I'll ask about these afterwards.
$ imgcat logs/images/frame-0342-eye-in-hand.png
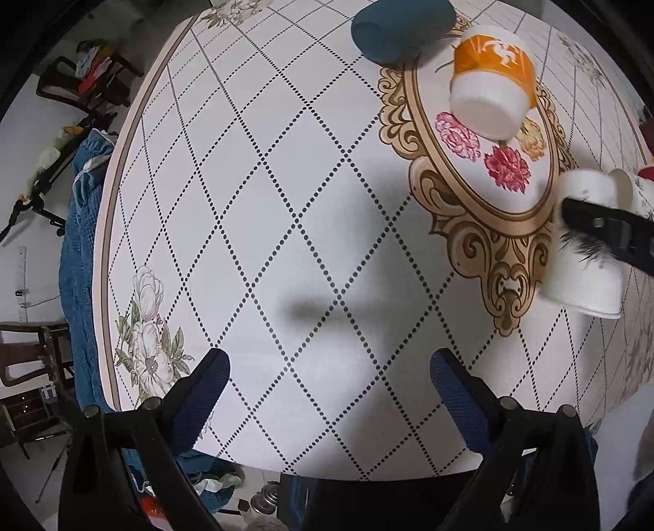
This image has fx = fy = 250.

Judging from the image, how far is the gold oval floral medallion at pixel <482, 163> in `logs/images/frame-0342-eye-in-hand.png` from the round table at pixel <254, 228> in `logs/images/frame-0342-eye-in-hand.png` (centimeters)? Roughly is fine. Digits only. 30
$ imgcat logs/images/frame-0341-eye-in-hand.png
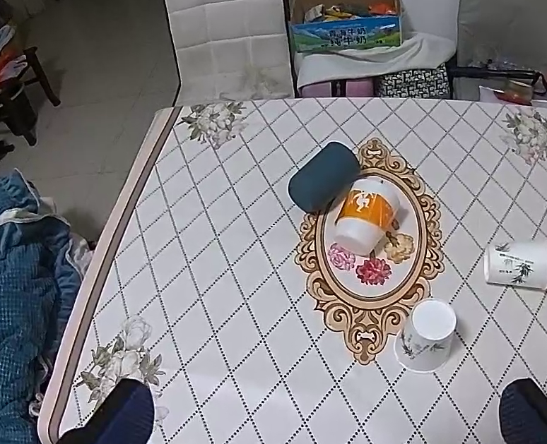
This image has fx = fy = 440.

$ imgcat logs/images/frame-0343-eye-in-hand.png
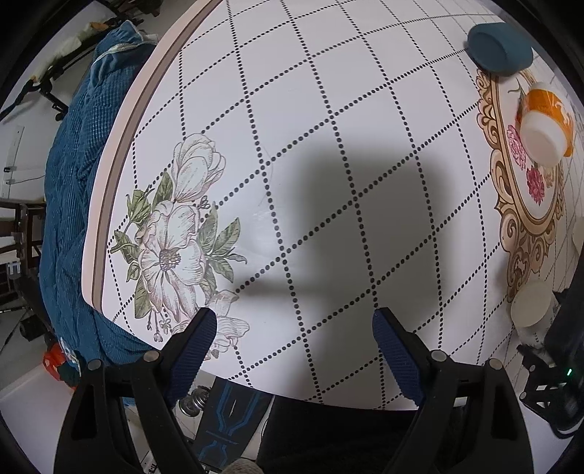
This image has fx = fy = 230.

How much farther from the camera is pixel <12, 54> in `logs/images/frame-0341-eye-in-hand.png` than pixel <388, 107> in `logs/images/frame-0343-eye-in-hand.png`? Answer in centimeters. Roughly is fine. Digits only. 160
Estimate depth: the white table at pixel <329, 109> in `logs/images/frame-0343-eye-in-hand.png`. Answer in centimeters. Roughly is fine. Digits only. 22
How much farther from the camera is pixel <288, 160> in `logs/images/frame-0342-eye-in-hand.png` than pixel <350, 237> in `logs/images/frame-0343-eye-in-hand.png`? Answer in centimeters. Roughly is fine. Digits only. 5
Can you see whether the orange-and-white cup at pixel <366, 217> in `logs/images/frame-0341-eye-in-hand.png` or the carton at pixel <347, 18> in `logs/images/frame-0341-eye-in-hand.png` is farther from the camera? carton
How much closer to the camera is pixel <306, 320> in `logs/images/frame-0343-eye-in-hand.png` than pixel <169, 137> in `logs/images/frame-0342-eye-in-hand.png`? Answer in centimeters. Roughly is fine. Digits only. 7
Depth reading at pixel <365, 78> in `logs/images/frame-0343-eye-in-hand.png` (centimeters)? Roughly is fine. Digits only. 21
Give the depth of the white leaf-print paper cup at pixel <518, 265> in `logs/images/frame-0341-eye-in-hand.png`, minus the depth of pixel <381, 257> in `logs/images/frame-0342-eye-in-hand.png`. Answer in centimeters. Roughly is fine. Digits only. 20
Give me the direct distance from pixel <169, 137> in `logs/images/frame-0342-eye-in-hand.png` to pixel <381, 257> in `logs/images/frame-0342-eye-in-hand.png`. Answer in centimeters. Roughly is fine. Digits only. 39
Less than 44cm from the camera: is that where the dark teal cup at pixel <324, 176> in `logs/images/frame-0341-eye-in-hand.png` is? Nope
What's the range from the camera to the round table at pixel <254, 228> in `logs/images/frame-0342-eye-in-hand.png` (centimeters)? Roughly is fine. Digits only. 29
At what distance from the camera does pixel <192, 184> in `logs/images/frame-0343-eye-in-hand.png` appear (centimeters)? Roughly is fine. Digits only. 24
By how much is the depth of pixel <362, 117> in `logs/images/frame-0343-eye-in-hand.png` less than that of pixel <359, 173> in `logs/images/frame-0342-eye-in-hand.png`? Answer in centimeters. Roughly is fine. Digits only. 5
